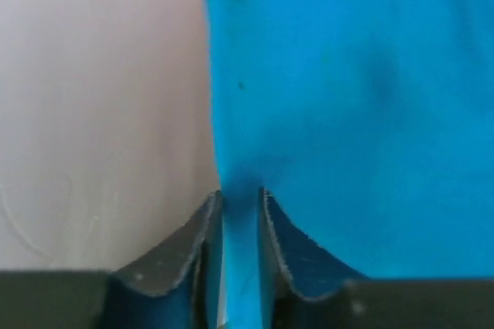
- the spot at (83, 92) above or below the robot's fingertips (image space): above
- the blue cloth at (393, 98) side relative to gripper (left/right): right
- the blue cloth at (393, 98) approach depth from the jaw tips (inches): 1.6
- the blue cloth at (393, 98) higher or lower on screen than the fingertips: higher
